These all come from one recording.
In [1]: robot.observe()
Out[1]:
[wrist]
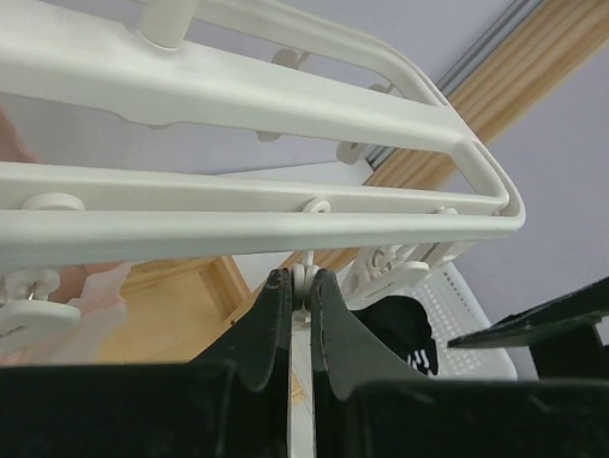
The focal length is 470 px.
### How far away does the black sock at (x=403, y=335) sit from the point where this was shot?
29.4 inches

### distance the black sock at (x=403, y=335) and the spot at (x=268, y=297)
26.4 inches

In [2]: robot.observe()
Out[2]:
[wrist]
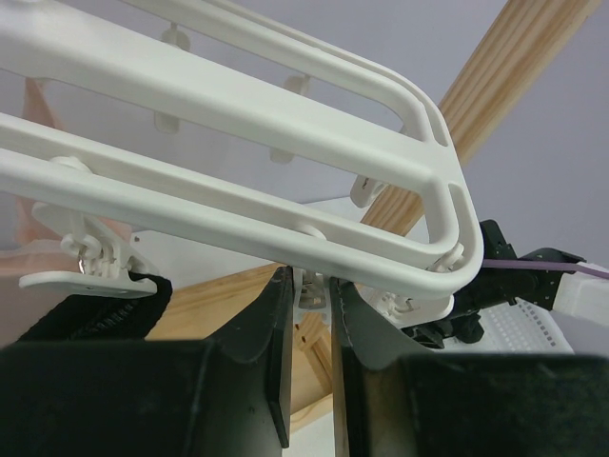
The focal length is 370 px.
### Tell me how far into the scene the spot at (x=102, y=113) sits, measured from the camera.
18.9 inches

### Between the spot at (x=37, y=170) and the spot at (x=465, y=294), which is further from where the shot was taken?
The spot at (x=465, y=294)

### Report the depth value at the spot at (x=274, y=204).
4.4 inches

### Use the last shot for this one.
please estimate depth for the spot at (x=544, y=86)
29.0 inches

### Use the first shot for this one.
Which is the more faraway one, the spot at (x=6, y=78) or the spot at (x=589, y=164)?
The spot at (x=589, y=164)

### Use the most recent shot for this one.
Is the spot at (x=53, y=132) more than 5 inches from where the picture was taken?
No

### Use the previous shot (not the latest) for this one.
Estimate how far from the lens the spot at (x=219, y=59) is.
5.7 inches

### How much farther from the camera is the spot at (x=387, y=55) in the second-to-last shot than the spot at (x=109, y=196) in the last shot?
6.1 inches

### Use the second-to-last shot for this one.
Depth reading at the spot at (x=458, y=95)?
13.9 inches

